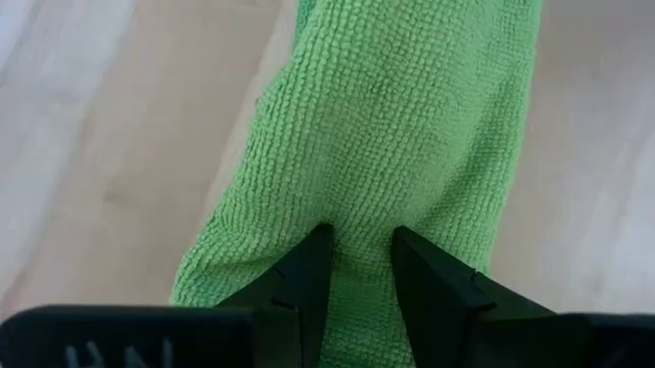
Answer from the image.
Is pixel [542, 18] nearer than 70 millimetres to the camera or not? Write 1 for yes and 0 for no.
0
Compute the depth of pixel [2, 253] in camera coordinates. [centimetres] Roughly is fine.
9 centimetres
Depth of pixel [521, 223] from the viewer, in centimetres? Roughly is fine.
10 centimetres
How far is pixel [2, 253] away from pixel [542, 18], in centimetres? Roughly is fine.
18 centimetres
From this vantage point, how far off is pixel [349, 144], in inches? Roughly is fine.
4 inches
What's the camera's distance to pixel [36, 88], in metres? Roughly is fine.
0.09 metres
